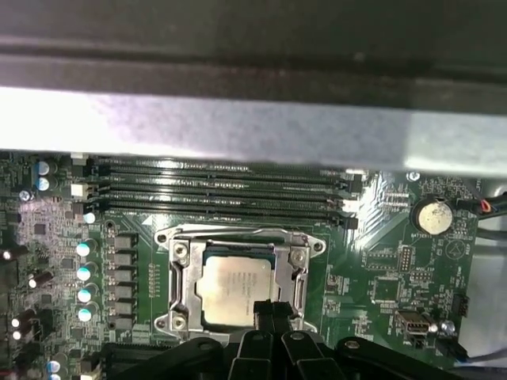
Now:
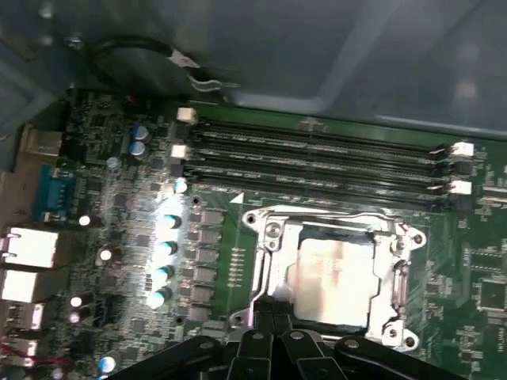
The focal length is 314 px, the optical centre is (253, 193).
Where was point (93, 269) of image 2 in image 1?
[29, 290]
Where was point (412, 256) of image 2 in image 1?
[311, 263]
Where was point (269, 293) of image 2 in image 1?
[183, 303]
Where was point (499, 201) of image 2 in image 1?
[397, 206]
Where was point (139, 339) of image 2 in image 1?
[80, 342]
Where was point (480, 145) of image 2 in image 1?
hidden
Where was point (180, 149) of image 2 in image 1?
[78, 188]
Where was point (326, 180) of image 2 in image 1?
[229, 198]
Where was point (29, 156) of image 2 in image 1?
out of view
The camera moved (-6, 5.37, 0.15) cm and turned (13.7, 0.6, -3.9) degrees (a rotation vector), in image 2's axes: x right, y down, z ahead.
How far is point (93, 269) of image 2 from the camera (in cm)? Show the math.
Match in image 1: (29, 290)
Lens distortion: small
Without the rotation = (29, 290) rotated by (-13.7, -0.6, 3.9) degrees = (-10, 363)
Disparity in x = -10 - 93 = -103 px
Pixels from centre = -10 - 253 = -263 px
Depth = (focal length · move right - pixels from centre · move ahead) / disparity = (314 · (-6) - (-263) · 0.15) / (-103) = (-1884 - (-39.45)) / (-103) = -1844.55 / (-103) = 17.9 cm
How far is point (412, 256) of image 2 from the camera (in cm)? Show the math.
Match in image 1: (311, 263)
Lens distortion: small
Without the rotation = (311, 263) rotated by (-13.7, -0.6, 3.9) degrees = (305, 352)
Disparity in x = 305 - 412 = -107 px
Pixels from centre = 305 - 253 = 52 px
Depth = (focal length · move right - pixels from centre · move ahead) / disparity = (314 · (-6) - 52 · 0.15) / (-107) = (-1884 - 7.8) / (-107) = -1891.8 / (-107) = 17.7 cm
